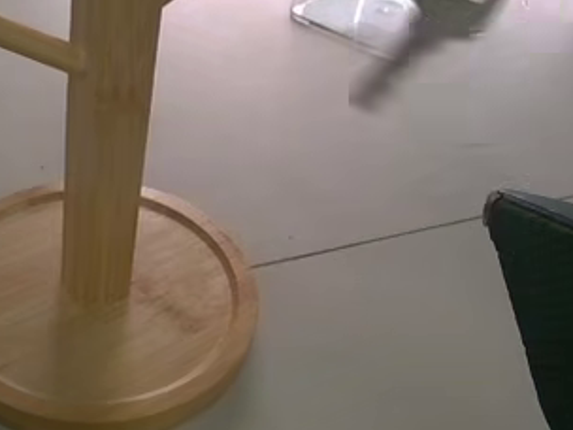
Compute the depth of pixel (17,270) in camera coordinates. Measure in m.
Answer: 0.269 metres
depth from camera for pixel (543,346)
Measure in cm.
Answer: 9.4 centimetres
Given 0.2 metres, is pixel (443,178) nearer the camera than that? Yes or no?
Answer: no
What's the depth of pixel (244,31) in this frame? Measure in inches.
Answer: 19.9 inches
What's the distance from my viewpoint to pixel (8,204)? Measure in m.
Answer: 0.293 metres
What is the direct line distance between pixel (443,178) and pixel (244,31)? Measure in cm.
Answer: 18.2 centimetres
